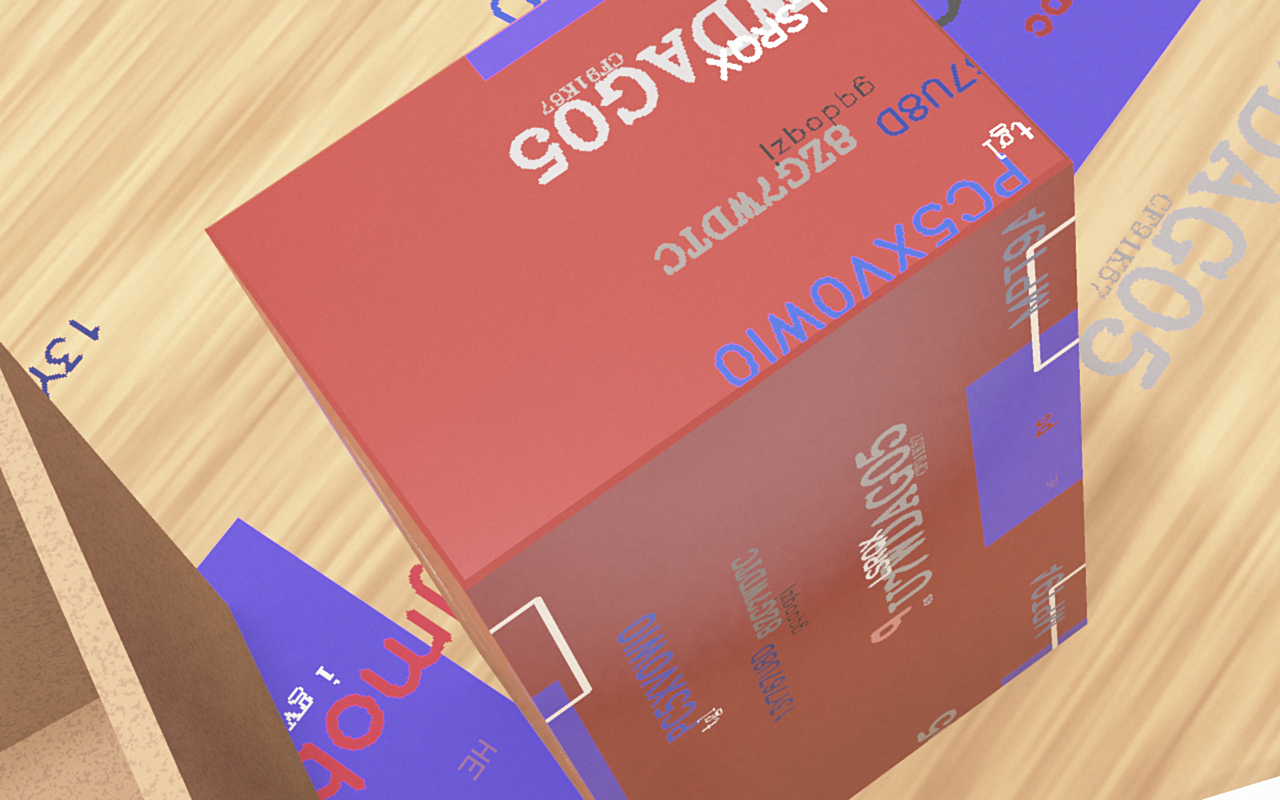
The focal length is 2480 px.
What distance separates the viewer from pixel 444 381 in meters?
0.307

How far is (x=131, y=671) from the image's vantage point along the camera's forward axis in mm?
342

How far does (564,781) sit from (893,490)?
127 mm

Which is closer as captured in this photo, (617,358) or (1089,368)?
(617,358)

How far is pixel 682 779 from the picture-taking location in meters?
0.384

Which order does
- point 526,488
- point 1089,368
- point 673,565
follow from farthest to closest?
point 1089,368
point 673,565
point 526,488

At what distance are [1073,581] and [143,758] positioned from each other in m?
0.168

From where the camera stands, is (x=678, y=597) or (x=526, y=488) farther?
(x=678, y=597)

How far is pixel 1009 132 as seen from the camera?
30.9 centimetres

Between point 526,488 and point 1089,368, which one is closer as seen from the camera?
point 526,488

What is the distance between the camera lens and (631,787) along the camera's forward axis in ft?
1.225

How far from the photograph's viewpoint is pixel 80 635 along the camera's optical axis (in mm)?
346

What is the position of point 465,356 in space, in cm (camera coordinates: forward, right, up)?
(30.8, -2.2, 0.5)

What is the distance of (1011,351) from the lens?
33.8 centimetres

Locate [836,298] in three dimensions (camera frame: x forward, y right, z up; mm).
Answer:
(303, 24, 12)

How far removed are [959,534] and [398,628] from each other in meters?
0.135

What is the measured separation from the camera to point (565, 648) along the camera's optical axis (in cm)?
32.3

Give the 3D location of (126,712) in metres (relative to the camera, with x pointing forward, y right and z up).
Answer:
(0.339, -0.070, -0.043)

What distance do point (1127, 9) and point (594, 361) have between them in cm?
23.7

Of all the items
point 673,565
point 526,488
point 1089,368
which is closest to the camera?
point 526,488

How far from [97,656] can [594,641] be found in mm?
71

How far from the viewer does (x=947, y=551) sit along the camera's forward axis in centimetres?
37.9
